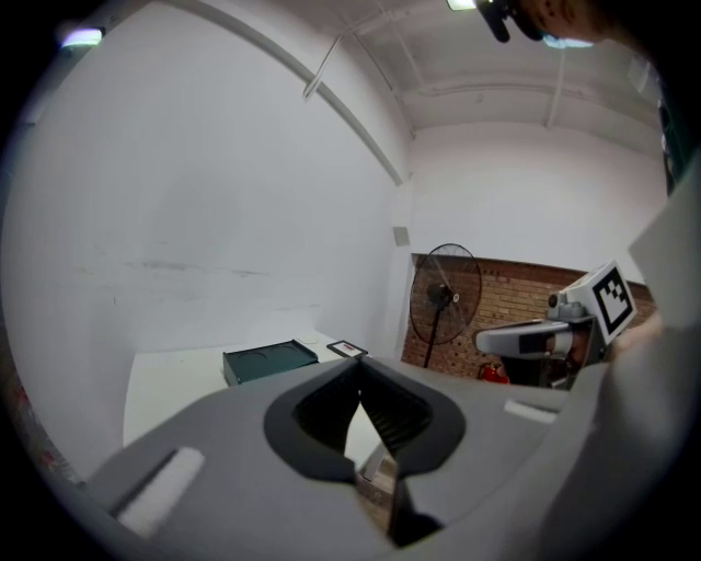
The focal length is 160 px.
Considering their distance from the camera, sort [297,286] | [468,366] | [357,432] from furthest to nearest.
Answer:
[468,366], [297,286], [357,432]

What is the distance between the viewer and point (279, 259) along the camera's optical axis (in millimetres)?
690

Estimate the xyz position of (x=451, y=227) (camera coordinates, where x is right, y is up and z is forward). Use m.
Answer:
(0.976, 0.513, 1.438)

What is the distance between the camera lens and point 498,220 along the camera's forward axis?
1.200 metres

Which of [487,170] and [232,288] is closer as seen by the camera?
[232,288]

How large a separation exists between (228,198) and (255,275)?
0.311 m

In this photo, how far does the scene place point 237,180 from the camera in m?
0.490

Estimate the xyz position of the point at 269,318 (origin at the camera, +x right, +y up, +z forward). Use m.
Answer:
(-0.362, -0.171, 0.674)

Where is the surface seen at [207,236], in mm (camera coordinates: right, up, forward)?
(-494, 149, 448)

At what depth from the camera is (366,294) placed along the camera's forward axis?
1.315 m

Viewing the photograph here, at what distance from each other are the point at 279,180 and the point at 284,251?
1.056ft

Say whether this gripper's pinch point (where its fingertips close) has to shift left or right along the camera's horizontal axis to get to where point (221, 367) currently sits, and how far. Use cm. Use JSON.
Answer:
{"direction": "left", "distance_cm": 41.6}

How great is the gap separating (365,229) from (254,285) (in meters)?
0.872

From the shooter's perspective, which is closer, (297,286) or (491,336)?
(491,336)

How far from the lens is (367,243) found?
1.254m

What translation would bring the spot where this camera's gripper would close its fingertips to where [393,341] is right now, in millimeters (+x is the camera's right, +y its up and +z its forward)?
(423, -589, 1517)

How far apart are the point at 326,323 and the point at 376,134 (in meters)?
1.486

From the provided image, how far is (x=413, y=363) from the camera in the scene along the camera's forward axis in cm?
169.1

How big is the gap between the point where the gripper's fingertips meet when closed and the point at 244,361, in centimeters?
43.4

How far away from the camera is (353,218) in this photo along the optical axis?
1.075 metres

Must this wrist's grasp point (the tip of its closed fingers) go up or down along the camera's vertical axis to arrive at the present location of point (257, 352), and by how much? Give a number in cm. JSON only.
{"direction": "down", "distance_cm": 16.5}

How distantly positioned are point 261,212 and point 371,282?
0.985m

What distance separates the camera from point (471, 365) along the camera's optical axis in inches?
53.20

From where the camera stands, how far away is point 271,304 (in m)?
0.675

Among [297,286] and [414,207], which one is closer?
[297,286]

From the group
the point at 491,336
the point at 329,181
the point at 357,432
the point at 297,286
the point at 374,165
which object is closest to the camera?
the point at 491,336

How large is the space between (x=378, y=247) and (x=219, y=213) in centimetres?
115.5
